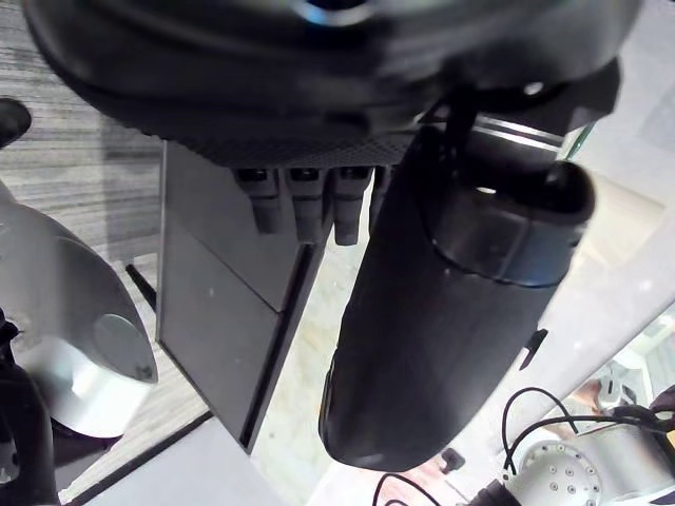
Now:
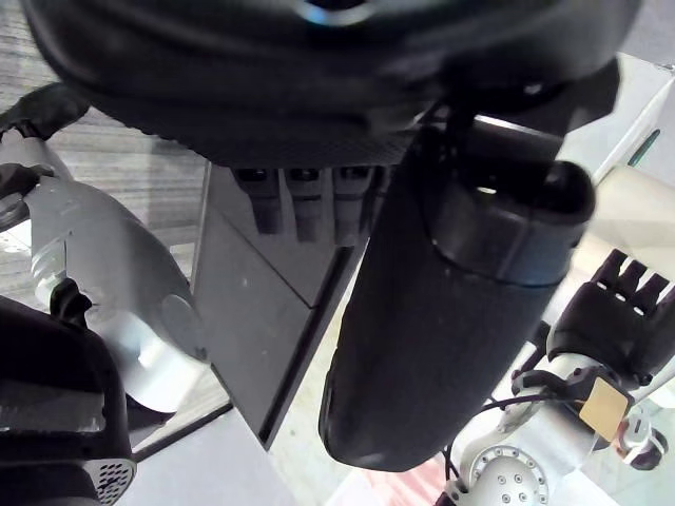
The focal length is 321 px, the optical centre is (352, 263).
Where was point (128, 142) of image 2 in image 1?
[77, 155]
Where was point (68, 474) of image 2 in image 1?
out of view
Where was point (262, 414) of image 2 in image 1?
[241, 420]
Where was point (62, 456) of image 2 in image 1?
out of view
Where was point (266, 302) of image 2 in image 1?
[234, 309]
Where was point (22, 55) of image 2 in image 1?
out of view
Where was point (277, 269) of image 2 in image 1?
[242, 276]
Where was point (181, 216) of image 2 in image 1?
[143, 226]
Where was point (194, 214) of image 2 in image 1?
[155, 223]
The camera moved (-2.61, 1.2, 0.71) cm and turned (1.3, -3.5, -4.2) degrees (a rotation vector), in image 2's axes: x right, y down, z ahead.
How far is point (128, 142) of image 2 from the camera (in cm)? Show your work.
In image 1: (77, 155)
Lens distortion: small
Corrected for the turn = (77, 155) rotated by (-1.3, 3.5, 4.2) degrees = (119, 150)
Shift in x = 119 - 128 = -9 px, too small to triangulate
Estimated depth ≈ 69.3 cm
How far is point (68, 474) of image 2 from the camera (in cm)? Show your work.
In image 1: out of view, so can't triangulate
Estimated depth ≈ 9.3 cm
